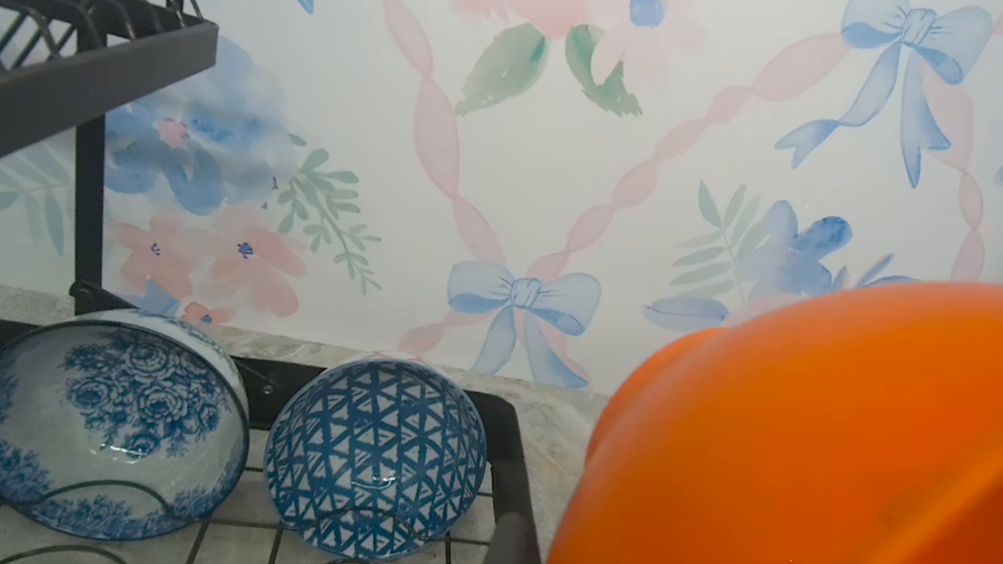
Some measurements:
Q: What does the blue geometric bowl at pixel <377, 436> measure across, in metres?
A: The blue geometric bowl at pixel <377, 436> has a width of 0.12 m.
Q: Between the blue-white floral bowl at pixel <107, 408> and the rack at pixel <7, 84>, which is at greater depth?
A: Between the blue-white floral bowl at pixel <107, 408> and the rack at pixel <7, 84>, the object deeper in the scene is the blue-white floral bowl.
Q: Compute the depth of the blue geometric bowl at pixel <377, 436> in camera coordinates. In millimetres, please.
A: The estimated depth of the blue geometric bowl at pixel <377, 436> from the camera is 350 mm.
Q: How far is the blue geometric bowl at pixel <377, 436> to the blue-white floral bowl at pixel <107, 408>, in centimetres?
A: The real-world distance between the blue geometric bowl at pixel <377, 436> and the blue-white floral bowl at pixel <107, 408> is approximately 15 cm.
